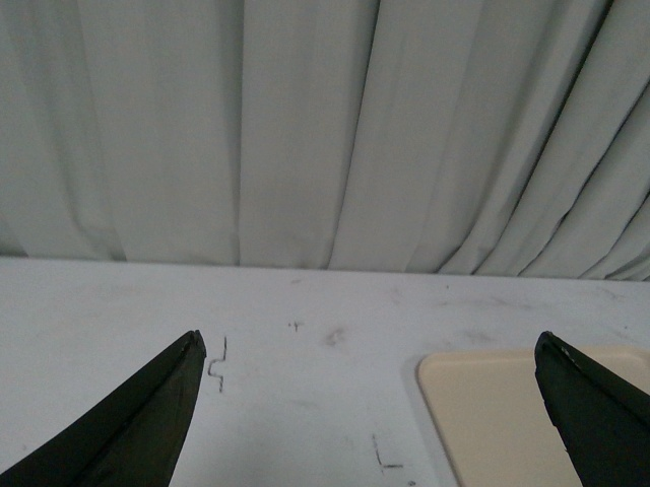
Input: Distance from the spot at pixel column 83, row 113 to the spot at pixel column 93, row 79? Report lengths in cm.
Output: 4.5 cm
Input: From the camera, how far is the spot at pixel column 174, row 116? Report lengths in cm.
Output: 39.7 cm
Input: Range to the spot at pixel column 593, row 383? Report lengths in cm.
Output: 8.0 cm
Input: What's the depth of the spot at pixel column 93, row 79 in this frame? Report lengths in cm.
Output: 36.6 cm
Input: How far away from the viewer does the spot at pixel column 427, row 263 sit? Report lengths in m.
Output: 0.571 m
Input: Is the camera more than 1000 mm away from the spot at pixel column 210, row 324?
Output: no
